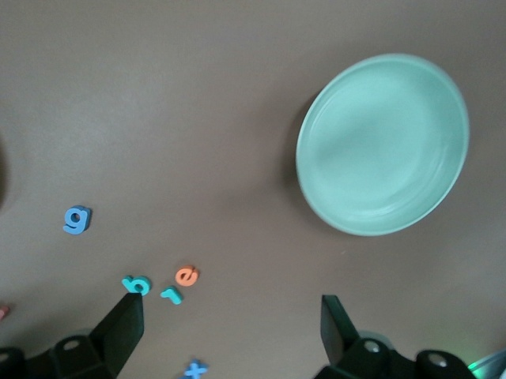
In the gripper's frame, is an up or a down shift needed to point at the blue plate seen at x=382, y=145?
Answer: up
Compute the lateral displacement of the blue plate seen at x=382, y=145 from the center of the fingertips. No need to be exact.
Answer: right 16cm
